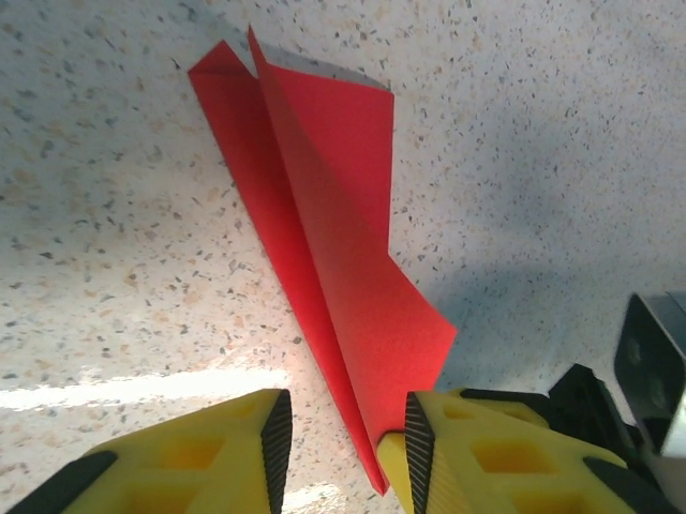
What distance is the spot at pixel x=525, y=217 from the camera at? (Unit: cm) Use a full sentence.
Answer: Measured from the camera, the spot at pixel x=525, y=217 is 23.8 cm away.
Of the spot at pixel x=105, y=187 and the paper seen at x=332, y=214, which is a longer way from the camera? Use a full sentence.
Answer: Of the spot at pixel x=105, y=187 and the paper seen at x=332, y=214, the one with the larger depth is the paper seen at x=332, y=214.
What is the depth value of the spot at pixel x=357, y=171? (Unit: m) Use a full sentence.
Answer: From the viewpoint of this photo, the spot at pixel x=357, y=171 is 0.166 m away.
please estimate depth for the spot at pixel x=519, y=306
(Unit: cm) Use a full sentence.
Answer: Relative to the camera, the spot at pixel x=519, y=306 sits at a depth of 25.6 cm.
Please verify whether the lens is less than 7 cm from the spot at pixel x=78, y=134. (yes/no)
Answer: No
